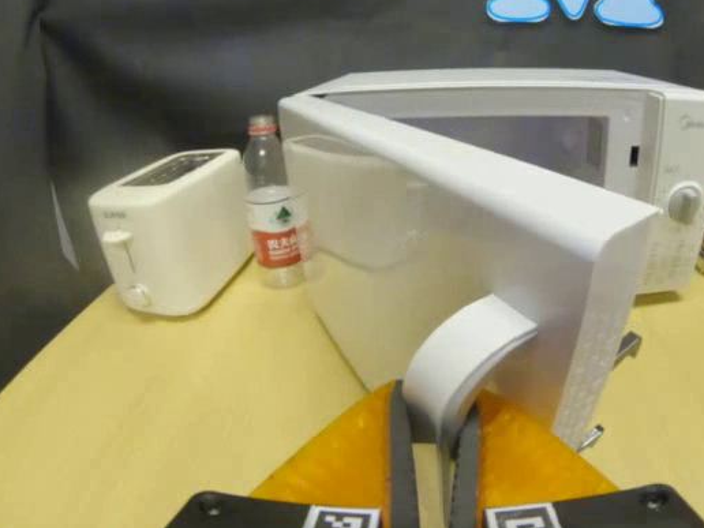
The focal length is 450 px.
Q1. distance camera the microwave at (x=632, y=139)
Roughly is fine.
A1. 14 inches.

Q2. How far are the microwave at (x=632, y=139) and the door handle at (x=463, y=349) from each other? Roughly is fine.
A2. 15 inches.

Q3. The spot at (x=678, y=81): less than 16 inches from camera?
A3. Nope.

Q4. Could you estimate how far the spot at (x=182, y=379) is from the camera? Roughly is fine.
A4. 17 inches.

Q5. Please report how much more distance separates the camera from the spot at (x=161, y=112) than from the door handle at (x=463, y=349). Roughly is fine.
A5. 24 inches.

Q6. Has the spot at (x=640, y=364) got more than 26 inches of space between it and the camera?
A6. Nope.

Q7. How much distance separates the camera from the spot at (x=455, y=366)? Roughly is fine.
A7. 5 inches.

